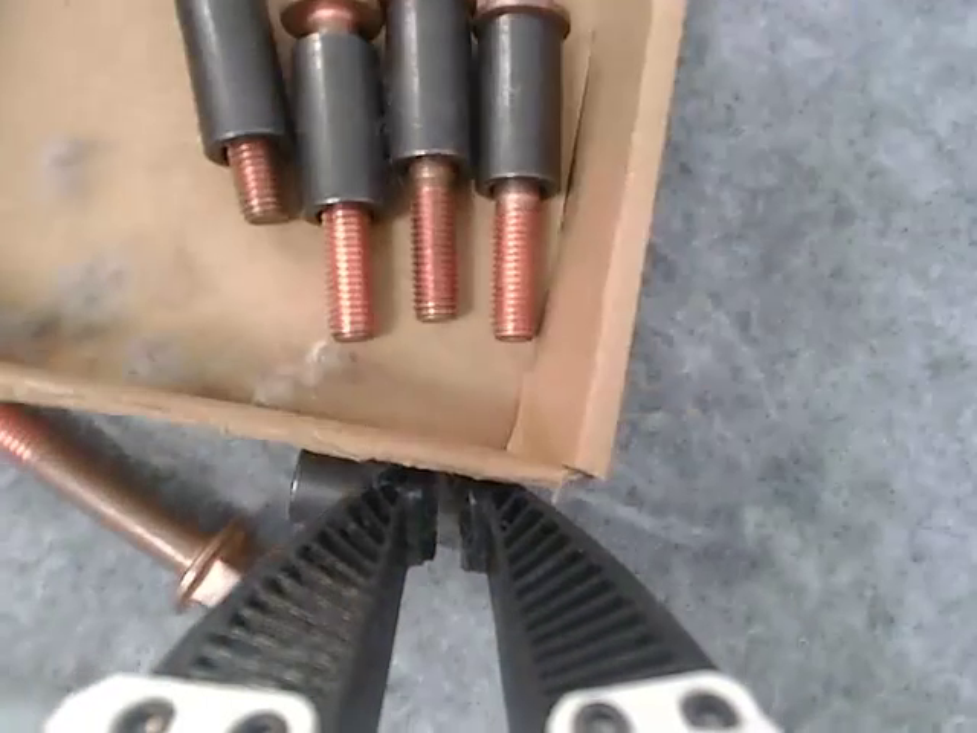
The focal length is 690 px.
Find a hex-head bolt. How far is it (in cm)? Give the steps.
Location: (521, 34)
Opposite edges: (478, 171), (561, 171)
Size in the image = 561 - 478 = 83 px
True size: about 1.7 cm
Distance = focal length * true size / size in the image = 690 * 1.7 / 83 = 14.1 cm
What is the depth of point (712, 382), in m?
0.160
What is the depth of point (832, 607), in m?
0.157
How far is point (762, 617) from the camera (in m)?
0.155
